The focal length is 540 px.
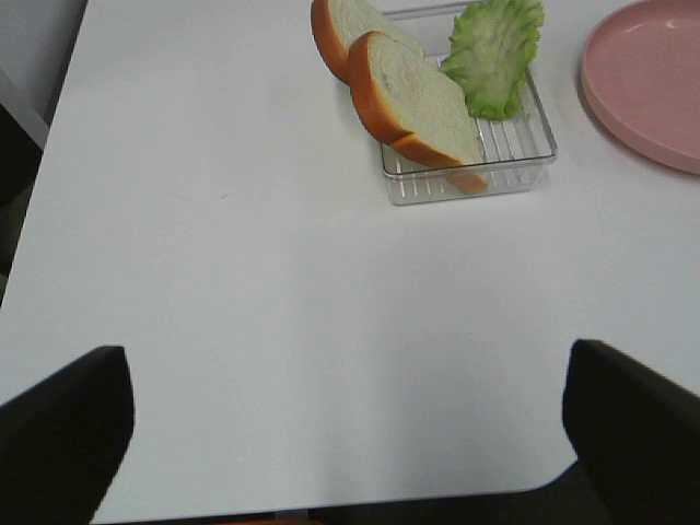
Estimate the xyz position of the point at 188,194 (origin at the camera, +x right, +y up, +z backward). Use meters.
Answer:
(-0.137, 0.038, -0.467)

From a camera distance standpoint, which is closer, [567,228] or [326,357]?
[326,357]

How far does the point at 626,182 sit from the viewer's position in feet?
1.453

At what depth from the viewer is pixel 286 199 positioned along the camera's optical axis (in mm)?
457

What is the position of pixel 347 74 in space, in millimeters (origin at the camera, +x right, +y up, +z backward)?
(-1, 122, -404)

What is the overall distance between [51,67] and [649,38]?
1.976 ft

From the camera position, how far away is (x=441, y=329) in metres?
0.388

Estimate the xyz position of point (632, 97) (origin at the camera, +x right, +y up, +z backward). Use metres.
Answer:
(0.252, 0.124, -0.482)

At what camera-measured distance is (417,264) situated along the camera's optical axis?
41.7 centimetres

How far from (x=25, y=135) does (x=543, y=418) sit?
0.567 meters

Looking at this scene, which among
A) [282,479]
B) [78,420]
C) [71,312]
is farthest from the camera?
[71,312]

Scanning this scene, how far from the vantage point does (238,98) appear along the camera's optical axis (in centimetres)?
52.2

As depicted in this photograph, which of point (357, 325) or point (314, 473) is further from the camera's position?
point (357, 325)

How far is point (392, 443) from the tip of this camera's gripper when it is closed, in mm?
253

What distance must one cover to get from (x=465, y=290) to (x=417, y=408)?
95mm

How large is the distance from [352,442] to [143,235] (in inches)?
9.38

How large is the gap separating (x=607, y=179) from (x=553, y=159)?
77 millimetres

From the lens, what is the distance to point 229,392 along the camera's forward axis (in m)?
0.376

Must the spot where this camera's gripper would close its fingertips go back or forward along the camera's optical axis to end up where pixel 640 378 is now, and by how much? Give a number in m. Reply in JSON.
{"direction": "back", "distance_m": 0.023}

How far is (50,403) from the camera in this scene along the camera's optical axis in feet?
0.298

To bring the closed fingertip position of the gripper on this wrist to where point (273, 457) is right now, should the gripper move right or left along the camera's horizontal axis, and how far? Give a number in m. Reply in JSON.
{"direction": "left", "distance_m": 0.048}

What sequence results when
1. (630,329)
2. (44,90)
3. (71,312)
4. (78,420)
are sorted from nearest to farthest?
1. (78,420)
2. (630,329)
3. (71,312)
4. (44,90)

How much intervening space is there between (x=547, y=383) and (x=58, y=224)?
1.326 feet

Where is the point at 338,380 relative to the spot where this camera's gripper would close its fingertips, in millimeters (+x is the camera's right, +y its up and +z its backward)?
(-6, -66, -254)

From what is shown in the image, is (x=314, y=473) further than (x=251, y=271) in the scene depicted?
No

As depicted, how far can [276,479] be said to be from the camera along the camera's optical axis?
346 mm

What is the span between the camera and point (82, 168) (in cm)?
48.9
